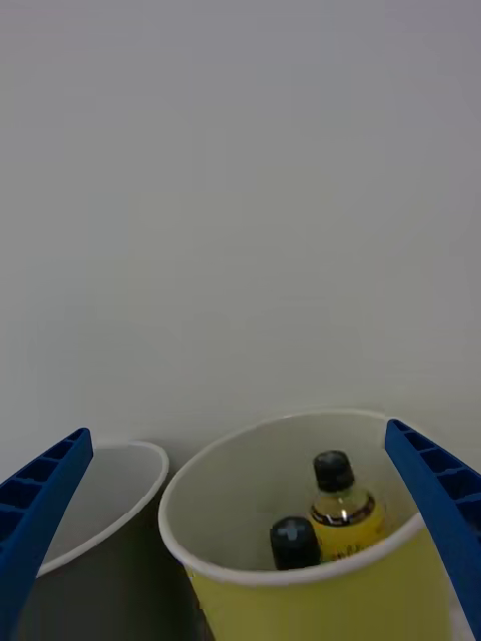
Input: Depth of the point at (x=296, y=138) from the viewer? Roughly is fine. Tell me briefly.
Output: The estimated depth of the point at (x=296, y=138) from the camera is 35 cm.
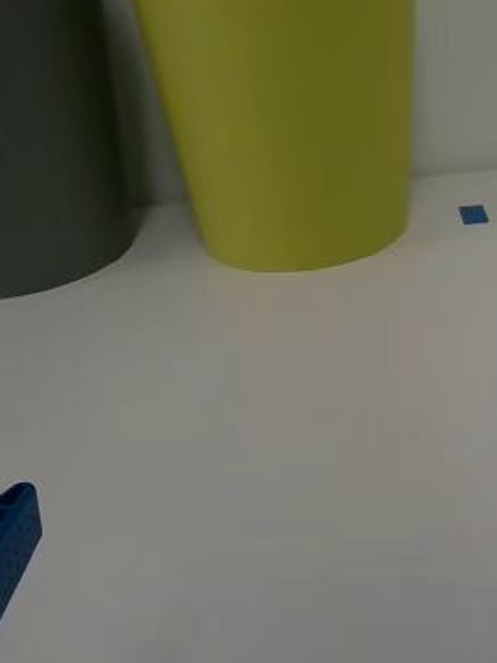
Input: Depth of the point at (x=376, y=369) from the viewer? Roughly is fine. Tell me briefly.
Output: The estimated depth of the point at (x=376, y=369) from the camera is 37 cm.
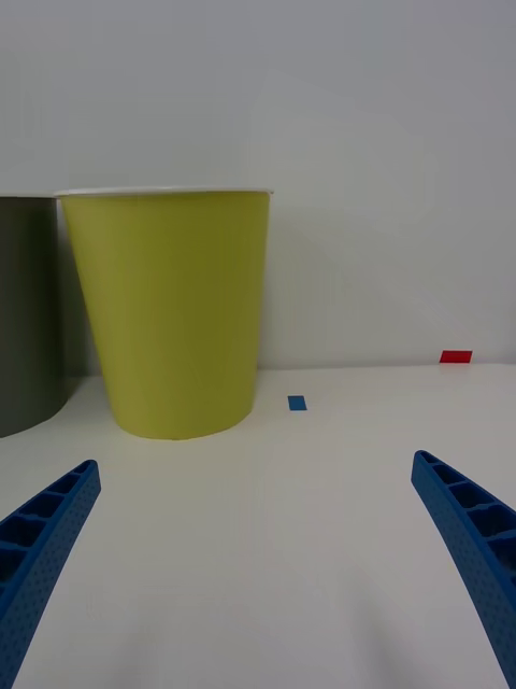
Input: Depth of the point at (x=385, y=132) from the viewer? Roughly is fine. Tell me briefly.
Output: The estimated depth of the point at (x=385, y=132) from the camera is 49 cm.
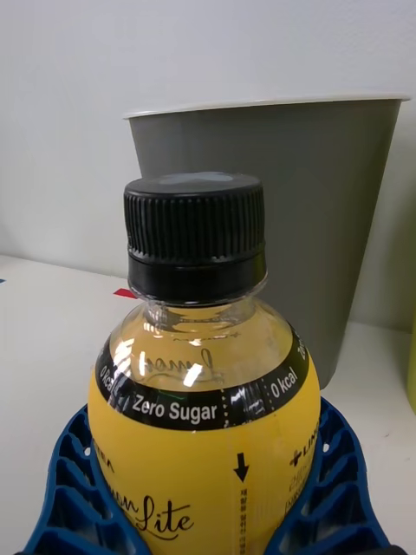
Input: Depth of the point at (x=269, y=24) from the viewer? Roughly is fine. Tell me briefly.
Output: The estimated depth of the point at (x=269, y=24) from the camera is 31 cm.
